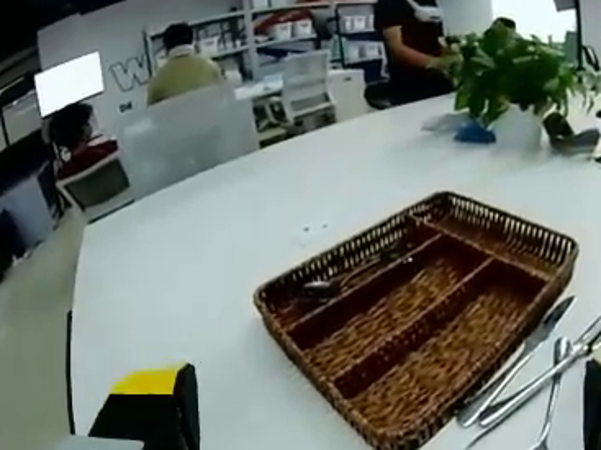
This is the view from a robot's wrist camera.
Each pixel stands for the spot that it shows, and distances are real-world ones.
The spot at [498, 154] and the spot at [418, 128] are 33.9 cm apart.
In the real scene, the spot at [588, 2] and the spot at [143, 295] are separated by 577.5 cm, point to point.
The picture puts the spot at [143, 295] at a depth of 54.1 cm.
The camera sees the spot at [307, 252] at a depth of 54.7 cm.
